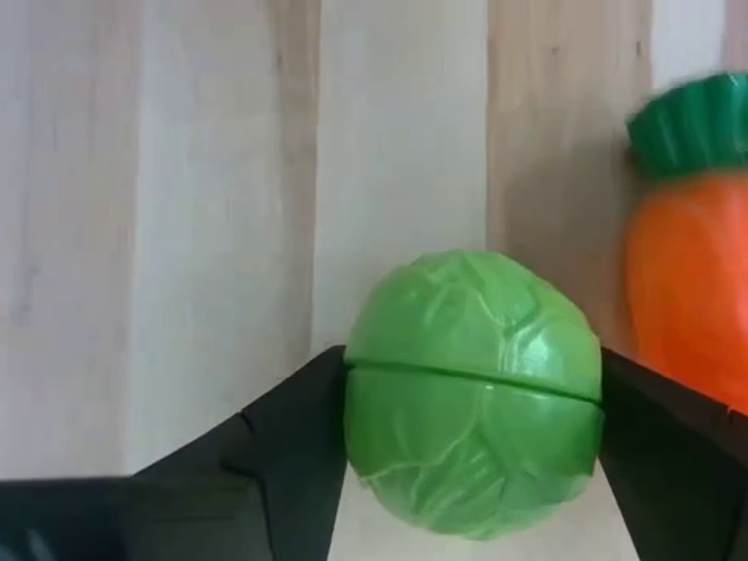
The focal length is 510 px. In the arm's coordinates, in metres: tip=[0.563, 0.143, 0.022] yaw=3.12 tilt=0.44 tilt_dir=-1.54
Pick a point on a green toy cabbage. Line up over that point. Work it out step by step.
Green toy cabbage: pixel (472, 392)
Spot straight below the gripper: (484, 371)
Gap right in the picture ≈ -0.004 m
Gap up in the picture ≈ -0.001 m
Picture right, in the arm's axes = (cos(yaw), sin(yaw)) = (cos(3.12), sin(3.12)) = (-1.000, 0.022)
Picture up, in the arm's axes = (-sin(yaw), cos(yaw)) = (-0.022, -1.000)
Move = gap right × picture right + gap up × picture up = -0.004 × (-1.000, 0.022) + (-0.001) × (-0.022, -1.000) = (0.004, 0.001) m
New position = tip + move = (0.563, 0.143) + (0.004, 0.001) = (0.567, 0.144) m
Length of the move = √(0.004² + 0.001²) = 0.004 m
Already lined up (within 0.02 m)? 0.004 < 0.02, so yes
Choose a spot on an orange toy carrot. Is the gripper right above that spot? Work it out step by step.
Orange toy carrot: pixel (718, 269)
Spot straight below the gripper: (484, 371)
Gap right in the picture ≈ 0.045 m
Gap up in the picture ≈ 0.021 m
Picture right, in the arm's axes = (cos(yaw), sin(yaw)) = (cos(3.12), sin(3.12)) = (-1.000, 0.022)
Picture up, in the arm's axes = (-sin(yaw), cos(yaw)) = (-0.022, -1.000)
Move = gap right × picture right + gap up × picture up = 0.045 × (-1.000, 0.022) + 0.021 × (-0.022, -1.000) = (-0.045, -0.020) m
New position = tip + move = (0.563, 0.143) + (-0.045, -0.020) = (0.518, 0.123) m
Length of the move = √((-0.045)² + (-0.020)²) = 0.049 m
Lined up (within 0.02 m)? 0.049 ≥ 0.02, so no
